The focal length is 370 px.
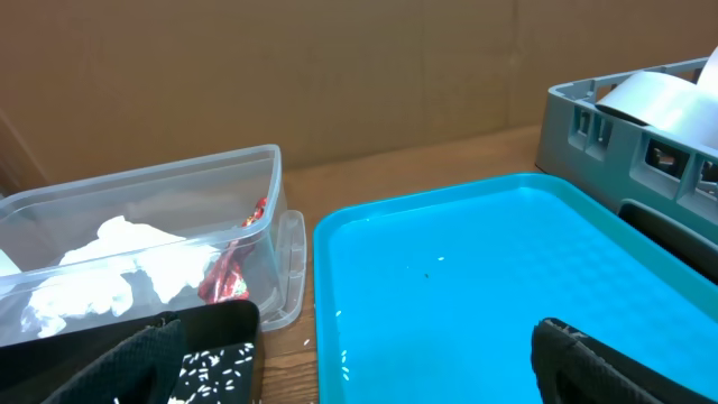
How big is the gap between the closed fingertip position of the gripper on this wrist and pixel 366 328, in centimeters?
21.5

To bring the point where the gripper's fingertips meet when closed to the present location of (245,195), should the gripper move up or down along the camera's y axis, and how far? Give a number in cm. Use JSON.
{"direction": "up", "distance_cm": 4.3}

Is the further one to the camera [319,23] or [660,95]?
[319,23]

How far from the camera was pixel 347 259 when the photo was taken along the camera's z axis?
14.96 inches

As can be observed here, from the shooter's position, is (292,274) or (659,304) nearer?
(659,304)

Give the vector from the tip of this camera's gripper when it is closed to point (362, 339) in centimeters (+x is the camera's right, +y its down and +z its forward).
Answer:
(0.3, 7.5, 19.6)

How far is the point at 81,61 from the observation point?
1.674ft

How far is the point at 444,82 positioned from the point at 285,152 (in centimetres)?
28.1

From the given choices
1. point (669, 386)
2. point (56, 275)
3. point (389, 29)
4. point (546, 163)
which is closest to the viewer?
point (669, 386)

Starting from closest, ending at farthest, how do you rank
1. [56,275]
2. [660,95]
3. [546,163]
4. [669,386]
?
[669,386] < [56,275] < [660,95] < [546,163]

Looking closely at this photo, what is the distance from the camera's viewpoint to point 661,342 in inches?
9.88

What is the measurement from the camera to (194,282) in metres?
0.295

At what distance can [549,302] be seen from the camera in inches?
11.60

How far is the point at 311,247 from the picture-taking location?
1.350 ft

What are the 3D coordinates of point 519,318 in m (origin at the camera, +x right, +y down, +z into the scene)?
(0.126, 0.091, 0.286)

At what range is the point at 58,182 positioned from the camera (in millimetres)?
595

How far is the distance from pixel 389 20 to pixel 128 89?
0.398m

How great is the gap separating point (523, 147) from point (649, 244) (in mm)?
271

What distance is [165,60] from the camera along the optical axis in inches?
20.48

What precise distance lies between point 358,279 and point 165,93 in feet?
1.383

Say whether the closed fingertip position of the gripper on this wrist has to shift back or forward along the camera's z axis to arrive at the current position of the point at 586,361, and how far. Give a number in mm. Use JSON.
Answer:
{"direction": "back", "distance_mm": 21}

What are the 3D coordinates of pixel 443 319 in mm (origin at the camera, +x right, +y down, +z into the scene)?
(68, 94, 295)

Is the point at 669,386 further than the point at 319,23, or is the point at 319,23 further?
the point at 319,23

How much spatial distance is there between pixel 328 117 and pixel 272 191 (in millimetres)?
299

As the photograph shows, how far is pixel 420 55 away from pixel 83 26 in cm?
47.1

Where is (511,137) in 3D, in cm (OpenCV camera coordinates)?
(24.7, -10.8, 59.5)

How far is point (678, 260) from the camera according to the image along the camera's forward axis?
293 mm
